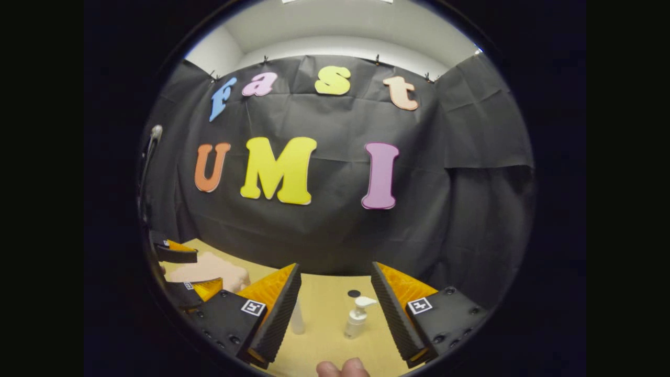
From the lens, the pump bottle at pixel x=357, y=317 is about 0.332 metres away.
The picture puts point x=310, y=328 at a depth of 0.397 metres.
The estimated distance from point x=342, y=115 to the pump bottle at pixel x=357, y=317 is 0.893 metres.
